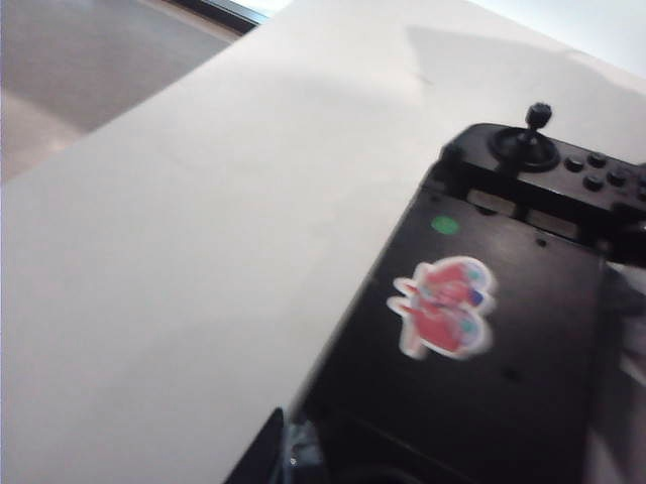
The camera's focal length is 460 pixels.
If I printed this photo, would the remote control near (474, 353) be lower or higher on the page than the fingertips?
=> Higher
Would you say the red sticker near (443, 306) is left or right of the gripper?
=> Right
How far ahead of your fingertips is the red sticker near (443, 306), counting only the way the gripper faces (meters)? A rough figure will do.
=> 0.07 m
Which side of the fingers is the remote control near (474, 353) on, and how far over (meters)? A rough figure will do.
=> 0.06 m to the right
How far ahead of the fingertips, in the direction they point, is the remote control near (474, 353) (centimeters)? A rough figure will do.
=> 5 cm
